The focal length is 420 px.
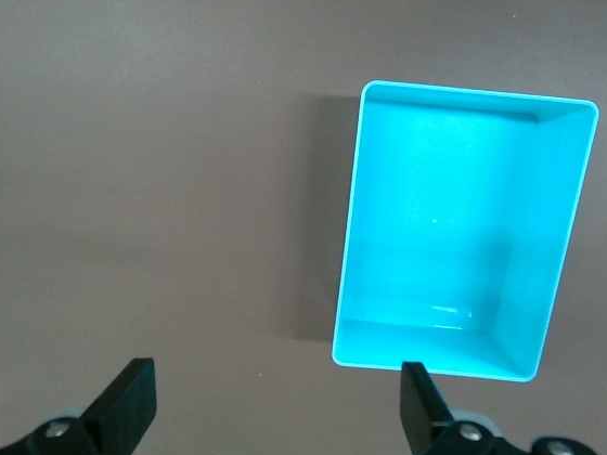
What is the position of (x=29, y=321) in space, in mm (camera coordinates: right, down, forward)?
(-395, 135, 608)

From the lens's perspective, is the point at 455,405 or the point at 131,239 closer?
the point at 131,239

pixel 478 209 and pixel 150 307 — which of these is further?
pixel 150 307

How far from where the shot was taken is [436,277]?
0.573 meters

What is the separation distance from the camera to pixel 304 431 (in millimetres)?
634

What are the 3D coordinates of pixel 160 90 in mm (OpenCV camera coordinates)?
(-181, -174, 530)

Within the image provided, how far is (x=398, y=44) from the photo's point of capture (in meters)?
0.508

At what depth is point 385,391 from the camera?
0.614 metres

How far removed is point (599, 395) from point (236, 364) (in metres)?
0.530

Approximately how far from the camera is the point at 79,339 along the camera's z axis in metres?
0.612

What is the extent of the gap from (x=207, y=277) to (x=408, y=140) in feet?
1.071

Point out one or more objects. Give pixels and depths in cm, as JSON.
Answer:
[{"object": "bin", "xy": [563, 238], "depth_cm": 45.2}]

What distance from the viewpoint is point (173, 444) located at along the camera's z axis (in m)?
0.647

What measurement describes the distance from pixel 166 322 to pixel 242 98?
1.081ft

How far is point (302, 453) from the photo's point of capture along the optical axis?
643 millimetres

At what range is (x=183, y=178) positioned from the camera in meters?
0.554

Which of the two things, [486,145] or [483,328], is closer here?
[486,145]

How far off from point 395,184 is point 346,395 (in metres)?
0.317
